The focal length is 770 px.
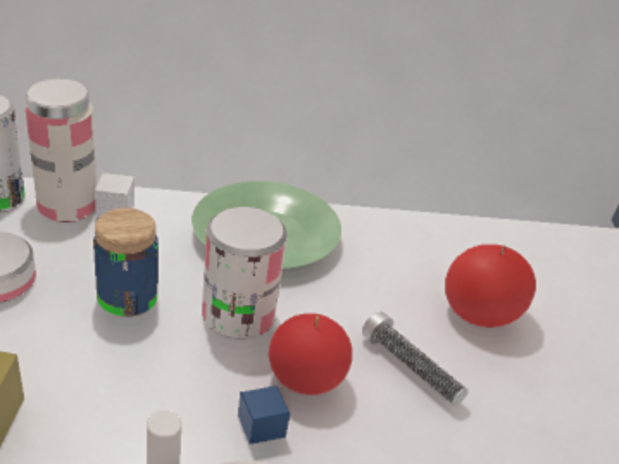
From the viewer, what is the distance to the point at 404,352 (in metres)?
0.732

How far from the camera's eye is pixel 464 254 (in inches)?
31.22

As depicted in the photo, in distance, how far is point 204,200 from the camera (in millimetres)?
894

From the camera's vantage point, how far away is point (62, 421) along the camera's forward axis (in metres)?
0.630

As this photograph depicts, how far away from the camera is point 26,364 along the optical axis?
0.677 metres

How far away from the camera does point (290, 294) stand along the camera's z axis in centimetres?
81.1

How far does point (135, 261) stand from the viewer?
704 millimetres

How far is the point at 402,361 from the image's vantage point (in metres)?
0.738

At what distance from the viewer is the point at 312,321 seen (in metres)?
0.678
